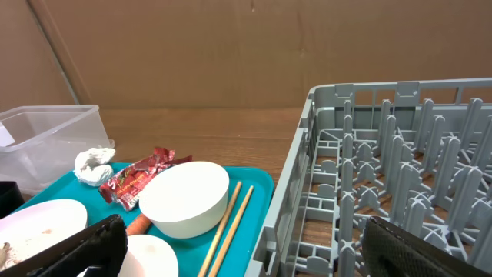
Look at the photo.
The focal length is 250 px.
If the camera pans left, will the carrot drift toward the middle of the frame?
Yes
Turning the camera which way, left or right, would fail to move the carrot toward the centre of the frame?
Right
